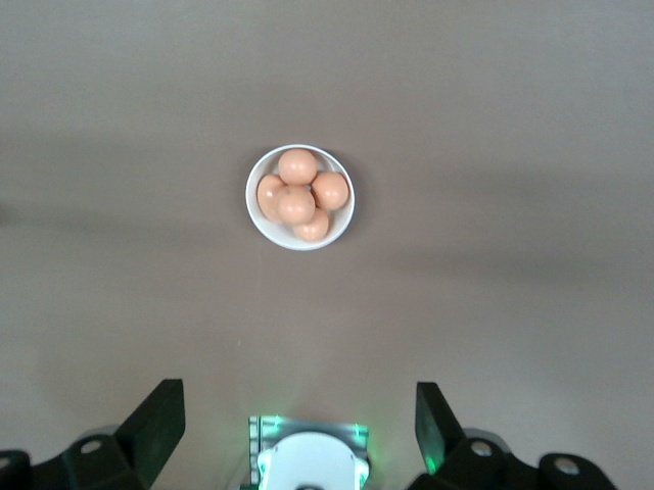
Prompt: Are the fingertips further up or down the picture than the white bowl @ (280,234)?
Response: Down

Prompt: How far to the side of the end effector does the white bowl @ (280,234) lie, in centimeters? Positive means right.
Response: -4.3

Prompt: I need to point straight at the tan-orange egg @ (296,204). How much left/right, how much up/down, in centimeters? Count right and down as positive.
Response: -2.1, -7.4

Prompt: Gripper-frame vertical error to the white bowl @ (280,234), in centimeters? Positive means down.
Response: -3.9

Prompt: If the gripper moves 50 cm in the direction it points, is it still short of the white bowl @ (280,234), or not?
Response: No

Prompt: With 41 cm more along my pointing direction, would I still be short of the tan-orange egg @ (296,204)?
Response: No

